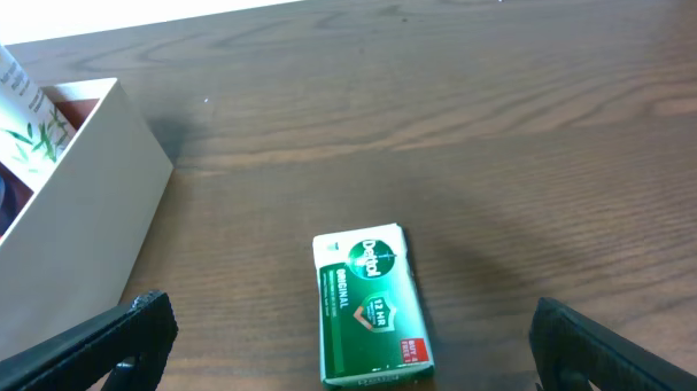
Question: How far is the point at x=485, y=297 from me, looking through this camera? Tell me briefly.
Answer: The distance from the camera to the point at x=485, y=297 is 0.224 m.

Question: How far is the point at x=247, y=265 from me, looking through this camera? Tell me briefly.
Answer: The distance from the camera to the point at x=247, y=265 is 0.257 m.

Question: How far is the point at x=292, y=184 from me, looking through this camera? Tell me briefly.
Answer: The distance from the camera to the point at x=292, y=184 is 0.302 m.

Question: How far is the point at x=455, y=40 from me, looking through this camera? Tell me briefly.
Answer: The distance from the camera to the point at x=455, y=40 is 0.420 m.

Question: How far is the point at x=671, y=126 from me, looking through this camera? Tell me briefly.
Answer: The distance from the camera to the point at x=671, y=126 is 0.298 m.

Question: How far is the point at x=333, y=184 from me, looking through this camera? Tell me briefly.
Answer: The distance from the camera to the point at x=333, y=184 is 0.297 m.

